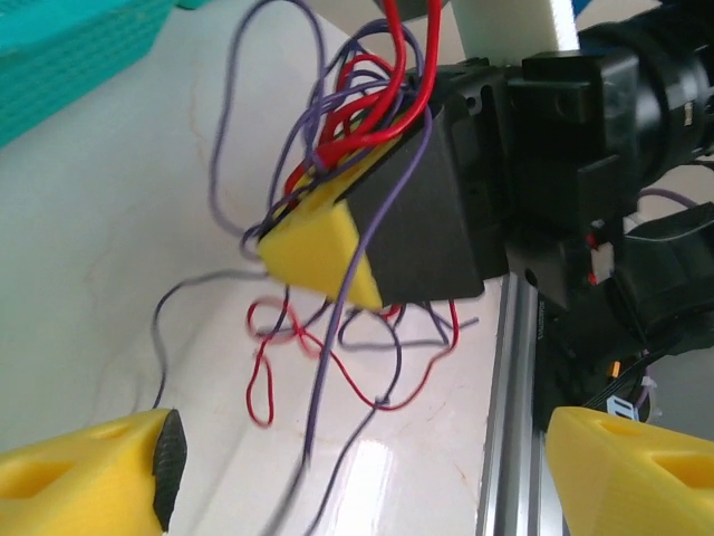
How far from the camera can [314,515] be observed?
0.22 meters

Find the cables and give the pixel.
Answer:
(330, 335)

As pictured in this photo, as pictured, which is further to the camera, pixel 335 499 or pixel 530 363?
pixel 530 363

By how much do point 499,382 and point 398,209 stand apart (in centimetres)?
25.6

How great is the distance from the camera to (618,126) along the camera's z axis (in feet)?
0.34

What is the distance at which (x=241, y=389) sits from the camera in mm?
240

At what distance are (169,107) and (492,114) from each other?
275mm

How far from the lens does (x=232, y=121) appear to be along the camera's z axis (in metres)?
0.34

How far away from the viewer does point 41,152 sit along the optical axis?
25.5 cm

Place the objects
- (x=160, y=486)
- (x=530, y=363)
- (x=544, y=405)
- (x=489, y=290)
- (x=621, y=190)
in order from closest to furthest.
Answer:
(x=160, y=486) → (x=621, y=190) → (x=544, y=405) → (x=530, y=363) → (x=489, y=290)

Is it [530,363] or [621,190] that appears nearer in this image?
[621,190]

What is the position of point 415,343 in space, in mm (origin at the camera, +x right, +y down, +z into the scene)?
(41, 54, 314)

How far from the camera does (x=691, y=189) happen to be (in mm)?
574

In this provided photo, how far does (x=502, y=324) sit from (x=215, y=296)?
23.6 centimetres

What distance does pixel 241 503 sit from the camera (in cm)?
21.1

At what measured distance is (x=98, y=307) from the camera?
0.743ft

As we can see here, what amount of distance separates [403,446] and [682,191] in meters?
0.55

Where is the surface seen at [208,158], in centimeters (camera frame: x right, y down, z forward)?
(-10.7, -7.8, 31.3)
